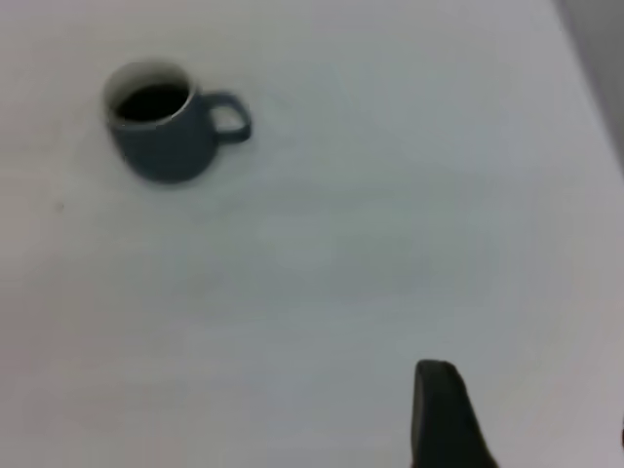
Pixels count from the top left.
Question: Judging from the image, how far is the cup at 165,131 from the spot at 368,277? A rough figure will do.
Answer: 19 cm

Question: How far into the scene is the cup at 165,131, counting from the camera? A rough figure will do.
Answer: 45 cm

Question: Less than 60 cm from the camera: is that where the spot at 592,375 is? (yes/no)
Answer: yes

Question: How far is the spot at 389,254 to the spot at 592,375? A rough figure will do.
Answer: 17 cm

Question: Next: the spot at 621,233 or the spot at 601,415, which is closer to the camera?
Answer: the spot at 601,415

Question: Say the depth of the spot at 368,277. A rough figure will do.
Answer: 46 cm

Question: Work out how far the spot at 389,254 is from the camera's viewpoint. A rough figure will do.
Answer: 47 cm

